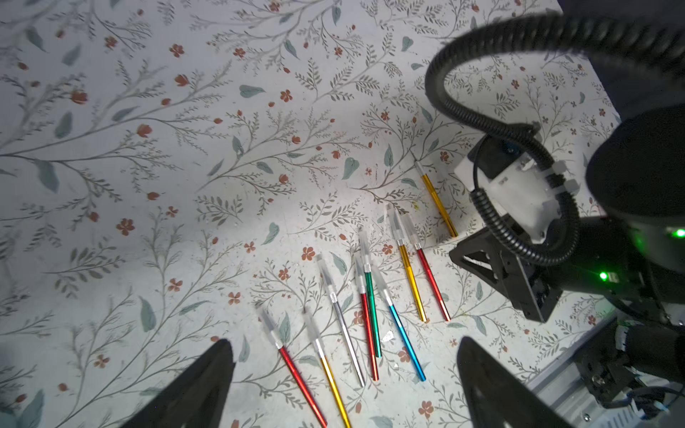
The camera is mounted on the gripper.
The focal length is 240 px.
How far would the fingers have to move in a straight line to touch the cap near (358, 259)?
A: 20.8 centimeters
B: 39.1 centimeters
A
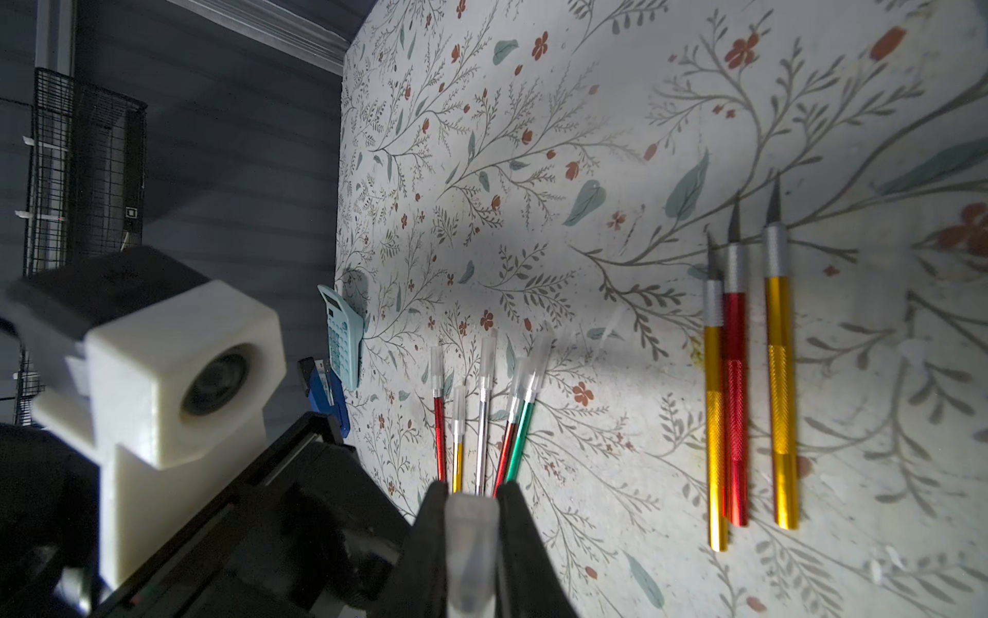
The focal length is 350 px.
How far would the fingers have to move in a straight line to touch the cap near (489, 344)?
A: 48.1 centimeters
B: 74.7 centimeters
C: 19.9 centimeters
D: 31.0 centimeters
C
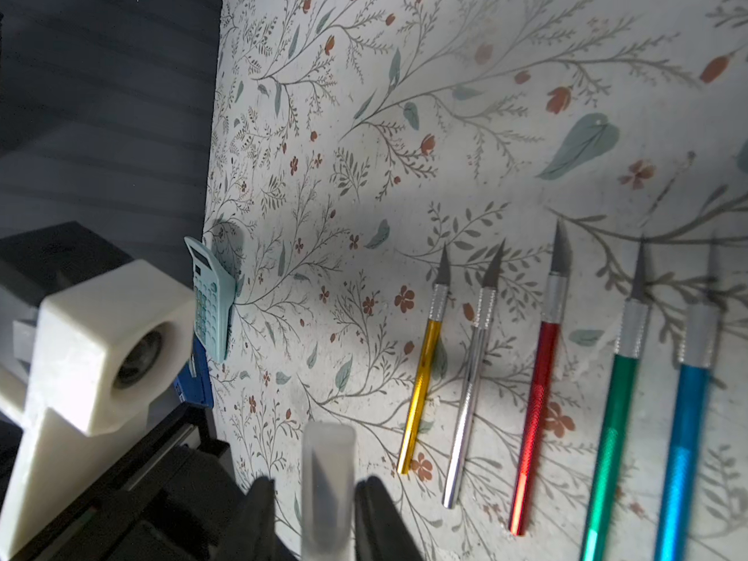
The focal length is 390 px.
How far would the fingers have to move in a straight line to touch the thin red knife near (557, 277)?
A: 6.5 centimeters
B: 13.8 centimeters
B
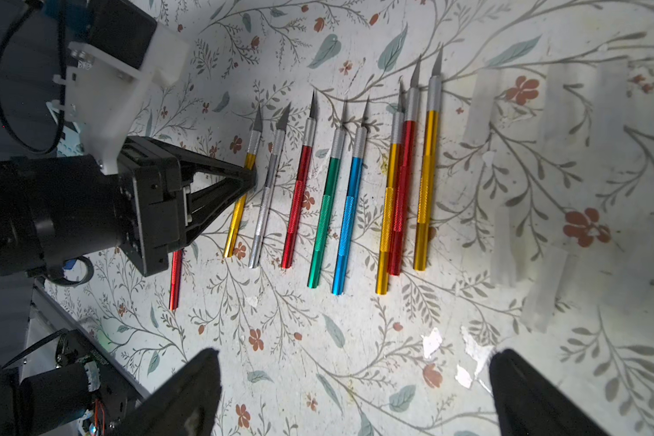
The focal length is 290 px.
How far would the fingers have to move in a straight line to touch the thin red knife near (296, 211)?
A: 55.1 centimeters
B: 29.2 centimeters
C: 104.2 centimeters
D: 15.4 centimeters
D
